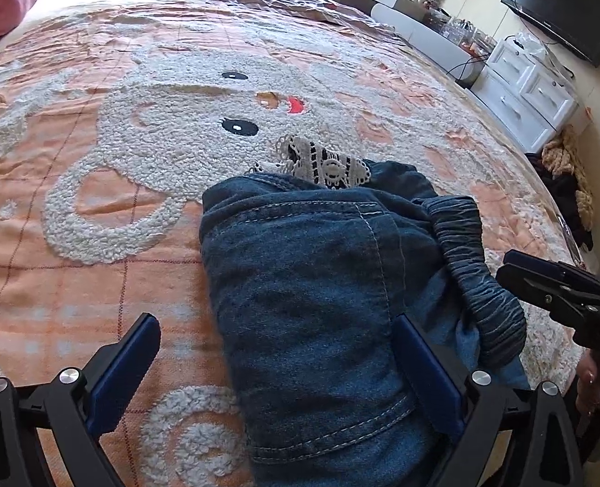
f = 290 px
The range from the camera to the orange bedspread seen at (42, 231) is 12.0 centimeters.
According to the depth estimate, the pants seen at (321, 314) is 9.7 centimeters from the camera.
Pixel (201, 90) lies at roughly 24.2 centimeters from the camera.
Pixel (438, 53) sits 131.2 centimeters from the camera.
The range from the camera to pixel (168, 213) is 15.7 centimeters.
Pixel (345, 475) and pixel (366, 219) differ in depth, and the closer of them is pixel (345, 475).
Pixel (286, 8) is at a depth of 60.6 centimeters.
